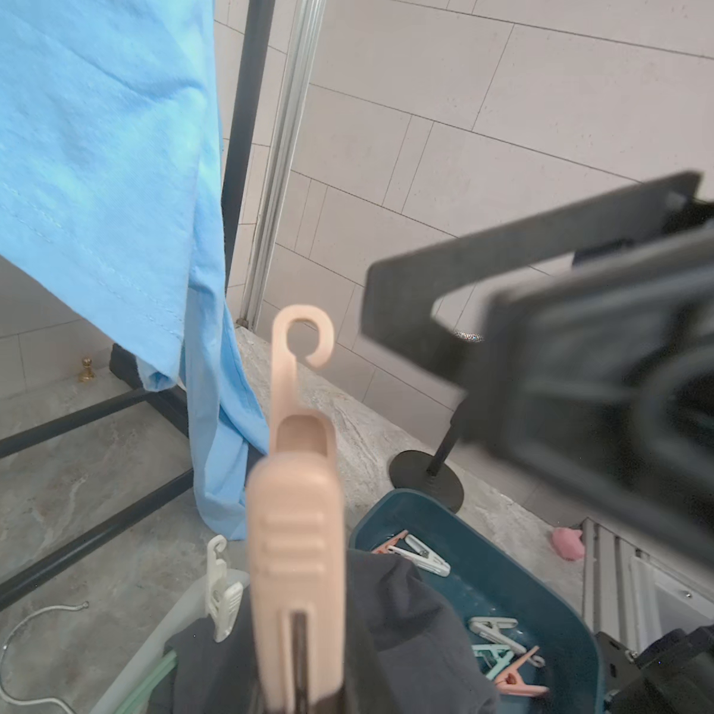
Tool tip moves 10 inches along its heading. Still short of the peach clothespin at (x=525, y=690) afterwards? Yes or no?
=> no
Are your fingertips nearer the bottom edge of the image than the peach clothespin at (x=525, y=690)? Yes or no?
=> no
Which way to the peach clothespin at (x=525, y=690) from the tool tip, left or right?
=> right
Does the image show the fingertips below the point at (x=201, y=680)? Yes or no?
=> no
